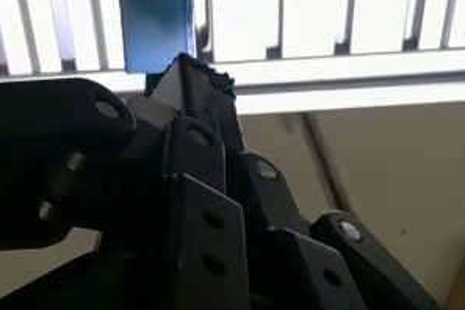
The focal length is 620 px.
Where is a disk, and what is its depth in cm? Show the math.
Location: (155, 27)
Edge pixels: (124, 31), (190, 27)
Span in pixels = √((190 - 124)² + (31 - 27)²) = 66 px
Physical span ≈ 1.9 cm
Depth = focal length × physical span / span in pixels = 620 × 1.9 / 66 = 17.8 cm
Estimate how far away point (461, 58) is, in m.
0.360
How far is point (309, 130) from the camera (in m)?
0.720
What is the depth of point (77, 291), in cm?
7.6
